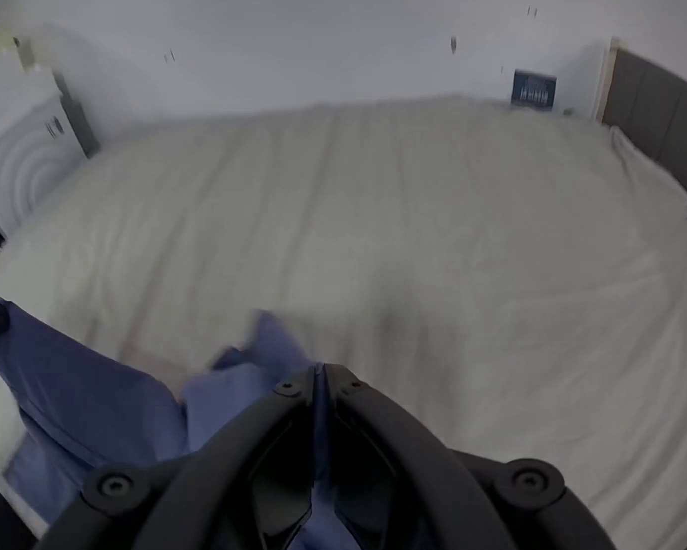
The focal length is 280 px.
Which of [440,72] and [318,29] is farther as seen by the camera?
[440,72]

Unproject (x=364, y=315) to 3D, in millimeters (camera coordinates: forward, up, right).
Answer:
(310, -44, 23)

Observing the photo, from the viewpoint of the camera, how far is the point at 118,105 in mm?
823

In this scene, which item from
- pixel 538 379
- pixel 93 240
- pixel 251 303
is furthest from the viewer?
pixel 93 240

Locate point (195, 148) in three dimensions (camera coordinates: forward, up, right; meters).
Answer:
(0.648, 0.337, -0.400)

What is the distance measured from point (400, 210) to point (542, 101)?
85.9cm

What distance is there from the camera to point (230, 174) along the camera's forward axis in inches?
20.51

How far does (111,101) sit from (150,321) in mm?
1217

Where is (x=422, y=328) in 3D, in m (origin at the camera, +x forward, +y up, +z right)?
(0.294, -0.057, 0.083)

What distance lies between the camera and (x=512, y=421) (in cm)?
22.3

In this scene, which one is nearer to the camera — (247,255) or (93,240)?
(247,255)

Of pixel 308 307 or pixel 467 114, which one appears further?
pixel 467 114

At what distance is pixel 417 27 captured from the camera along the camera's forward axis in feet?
2.034

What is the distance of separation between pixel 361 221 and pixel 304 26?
0.732 m

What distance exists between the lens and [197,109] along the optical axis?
865 millimetres

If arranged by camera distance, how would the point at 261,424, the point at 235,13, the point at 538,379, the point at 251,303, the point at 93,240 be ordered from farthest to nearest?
the point at 235,13 > the point at 93,240 > the point at 251,303 > the point at 538,379 > the point at 261,424

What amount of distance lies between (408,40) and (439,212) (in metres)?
0.670

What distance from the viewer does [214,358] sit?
28.5 centimetres

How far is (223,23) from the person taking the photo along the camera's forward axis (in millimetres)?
620

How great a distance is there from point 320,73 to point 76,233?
2.767ft

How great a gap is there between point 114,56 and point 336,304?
4.314 ft

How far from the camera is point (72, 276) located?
369mm

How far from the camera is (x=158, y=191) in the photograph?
20.20 inches
